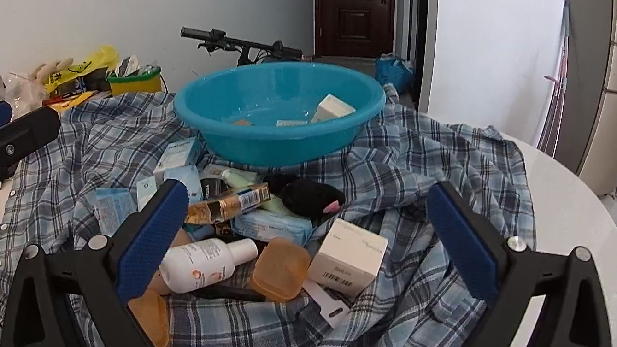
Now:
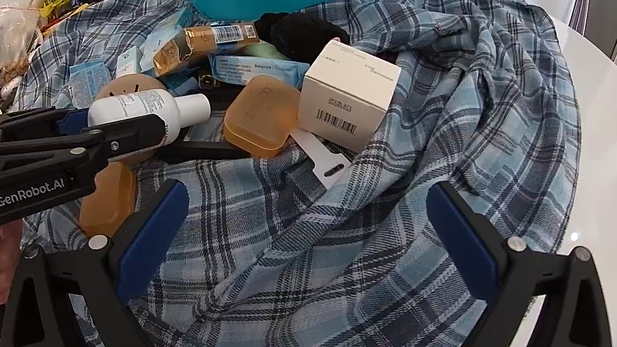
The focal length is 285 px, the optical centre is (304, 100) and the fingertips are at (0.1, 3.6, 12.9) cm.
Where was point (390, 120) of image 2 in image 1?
[378, 278]
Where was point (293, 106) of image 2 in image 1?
[303, 264]
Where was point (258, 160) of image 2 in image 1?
[278, 303]
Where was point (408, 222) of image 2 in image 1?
out of view
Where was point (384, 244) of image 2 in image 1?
out of view
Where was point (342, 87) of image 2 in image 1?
[345, 260]
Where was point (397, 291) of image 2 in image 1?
out of view
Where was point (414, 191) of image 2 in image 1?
[394, 329]
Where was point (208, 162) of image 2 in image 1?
[236, 302]
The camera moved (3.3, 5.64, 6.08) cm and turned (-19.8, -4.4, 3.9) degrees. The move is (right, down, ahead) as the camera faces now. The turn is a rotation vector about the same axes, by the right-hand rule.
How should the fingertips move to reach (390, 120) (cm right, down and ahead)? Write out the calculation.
Match in image 1: (378, 278)
Lens distortion: too large to triangulate
Depth ≈ 17.2 cm
Right of the camera ≈ 5.4 cm
Down from the camera ≈ 1.3 cm
From the fingertips = (right, down, depth) − fingertips = (5.4, 1.3, 17.2) − (0.1, 3.6, 12.9) = (5.3, -2.3, 4.3) cm
Between the fingers? no
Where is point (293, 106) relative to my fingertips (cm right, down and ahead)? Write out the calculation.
Match in image 1: (303, 264)
Lens distortion: too large to triangulate
Depth ≈ 19.4 cm
Right of the camera = (x − centre x) × depth / focal length = (293 − 304) × 19.4 / 285 = -0.7 cm
Down from the camera = (y − centre y) × depth / focal length = (106 − 100) × 19.4 / 285 = 0.4 cm
From the fingertips = (right, down, depth) − fingertips = (-0.7, 0.4, 19.4) − (0.1, 3.6, 12.9) = (-0.8, -3.2, 6.5) cm
Between the fingers? no
